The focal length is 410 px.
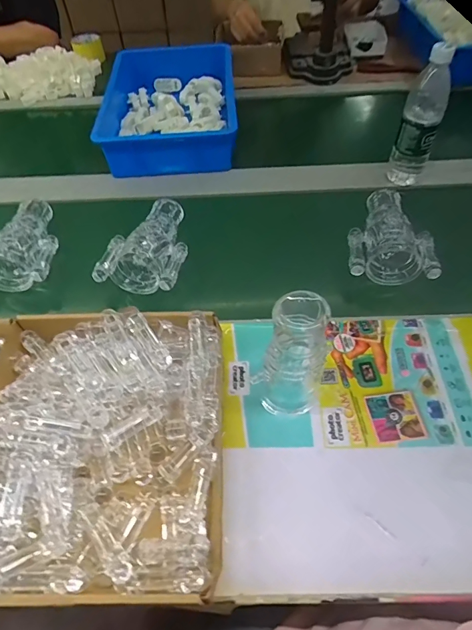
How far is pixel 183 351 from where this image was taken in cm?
51.8

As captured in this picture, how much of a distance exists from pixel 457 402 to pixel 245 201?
59.1 centimetres

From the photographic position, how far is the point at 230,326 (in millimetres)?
586

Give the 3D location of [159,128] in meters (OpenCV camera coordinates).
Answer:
(-0.171, -0.417, 0.913)

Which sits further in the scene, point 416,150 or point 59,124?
point 59,124

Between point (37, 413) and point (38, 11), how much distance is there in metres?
1.390

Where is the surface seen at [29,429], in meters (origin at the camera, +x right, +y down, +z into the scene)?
(-0.229, 0.127, 0.455)

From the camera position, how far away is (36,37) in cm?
123.0

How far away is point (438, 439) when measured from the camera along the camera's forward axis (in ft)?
1.601

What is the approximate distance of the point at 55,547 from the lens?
40.1cm

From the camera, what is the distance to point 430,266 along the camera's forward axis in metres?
0.603

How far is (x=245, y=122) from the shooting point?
1617mm

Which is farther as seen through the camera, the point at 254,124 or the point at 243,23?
the point at 254,124

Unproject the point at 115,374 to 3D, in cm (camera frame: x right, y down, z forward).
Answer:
(-14.3, 7.1, 48.6)

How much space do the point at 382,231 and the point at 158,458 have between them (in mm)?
459

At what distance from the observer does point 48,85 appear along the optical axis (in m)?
1.061

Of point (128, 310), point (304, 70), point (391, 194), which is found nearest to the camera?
point (128, 310)

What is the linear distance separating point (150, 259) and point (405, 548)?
48.0 centimetres

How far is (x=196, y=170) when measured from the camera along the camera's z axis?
81.9 centimetres

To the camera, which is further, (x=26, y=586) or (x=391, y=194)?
(x=391, y=194)

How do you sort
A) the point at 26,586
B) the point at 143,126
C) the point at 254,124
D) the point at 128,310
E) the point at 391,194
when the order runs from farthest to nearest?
1. the point at 254,124
2. the point at 143,126
3. the point at 391,194
4. the point at 128,310
5. the point at 26,586

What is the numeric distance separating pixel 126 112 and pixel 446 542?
992mm

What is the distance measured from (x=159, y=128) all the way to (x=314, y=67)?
0.426 metres
